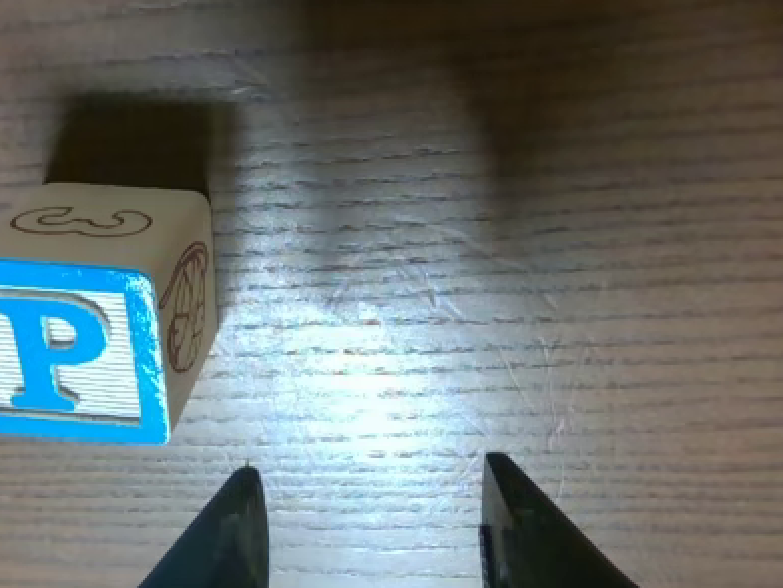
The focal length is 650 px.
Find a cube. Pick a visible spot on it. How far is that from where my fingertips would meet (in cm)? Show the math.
Where the fingertips would meet: pixel (355, 516), depth ~ 9.5 cm
Cube: pixel (75, 283), depth ~ 8.6 cm
Ahead = object depth - fingertip depth = 8.6 - 9.5 = -0.9 cm
Right of the fingertips ~ -3.7 cm
Down from the fingertips ~ -3.4 cm
Straight-line distance = sqrt(ahead**2 + right**2 + down**2) = sqrt((-0.9)**2 + (-3.7)**2 + (-3.4)**2) = 5.1 cm
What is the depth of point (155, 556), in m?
0.152
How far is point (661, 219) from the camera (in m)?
0.110
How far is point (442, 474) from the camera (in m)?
0.136
